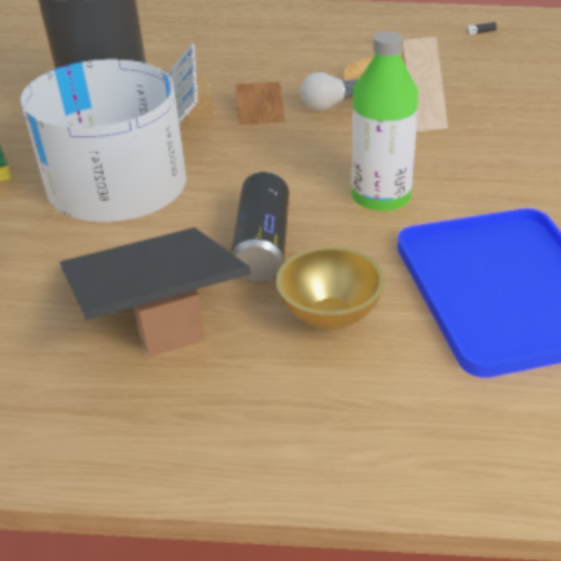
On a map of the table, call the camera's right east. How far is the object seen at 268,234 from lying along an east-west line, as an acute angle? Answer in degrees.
87
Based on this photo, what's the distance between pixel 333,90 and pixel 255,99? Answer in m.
0.103
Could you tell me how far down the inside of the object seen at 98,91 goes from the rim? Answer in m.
0.113
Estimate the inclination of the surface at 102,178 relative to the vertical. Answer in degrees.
0
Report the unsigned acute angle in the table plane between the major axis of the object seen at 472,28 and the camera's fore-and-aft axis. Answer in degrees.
73
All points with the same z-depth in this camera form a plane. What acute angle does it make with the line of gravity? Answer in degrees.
39
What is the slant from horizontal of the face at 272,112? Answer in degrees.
36
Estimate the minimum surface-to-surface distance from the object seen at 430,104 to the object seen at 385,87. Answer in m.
0.121
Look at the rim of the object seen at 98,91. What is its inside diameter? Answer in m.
0.157
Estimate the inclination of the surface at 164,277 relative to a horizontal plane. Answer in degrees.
22
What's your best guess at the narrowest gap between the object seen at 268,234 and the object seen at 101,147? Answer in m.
0.084
